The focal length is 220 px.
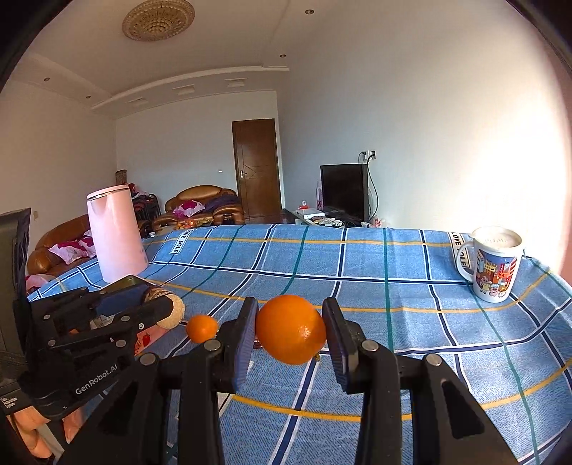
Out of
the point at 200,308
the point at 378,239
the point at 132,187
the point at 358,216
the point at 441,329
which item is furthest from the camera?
the point at 132,187

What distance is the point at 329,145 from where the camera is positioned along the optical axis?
88.51 inches

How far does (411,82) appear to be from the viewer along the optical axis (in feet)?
3.043

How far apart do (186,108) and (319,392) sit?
486.5 centimetres

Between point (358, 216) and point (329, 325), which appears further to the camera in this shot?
point (358, 216)

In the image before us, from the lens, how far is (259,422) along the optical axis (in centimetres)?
13.7

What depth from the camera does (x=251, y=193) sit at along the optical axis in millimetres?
4423

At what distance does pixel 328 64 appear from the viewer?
1.753m

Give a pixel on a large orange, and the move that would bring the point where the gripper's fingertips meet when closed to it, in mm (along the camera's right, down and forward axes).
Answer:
(290, 333), offset (0, 4, -31)

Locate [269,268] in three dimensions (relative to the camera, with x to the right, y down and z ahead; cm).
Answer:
(-3.6, 4.1, 39.8)

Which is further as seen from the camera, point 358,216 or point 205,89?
point 205,89

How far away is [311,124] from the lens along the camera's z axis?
100.90 inches

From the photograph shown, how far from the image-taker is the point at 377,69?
115.1cm

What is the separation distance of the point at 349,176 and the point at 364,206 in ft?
0.968

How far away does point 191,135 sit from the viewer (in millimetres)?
3663

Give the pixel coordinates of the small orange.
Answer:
[202, 327]

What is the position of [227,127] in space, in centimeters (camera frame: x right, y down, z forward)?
(-122.5, -239.4, 385.9)

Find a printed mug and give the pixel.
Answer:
(495, 265)

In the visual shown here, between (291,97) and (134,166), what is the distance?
3344 mm

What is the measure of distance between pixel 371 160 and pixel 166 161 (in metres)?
3.861
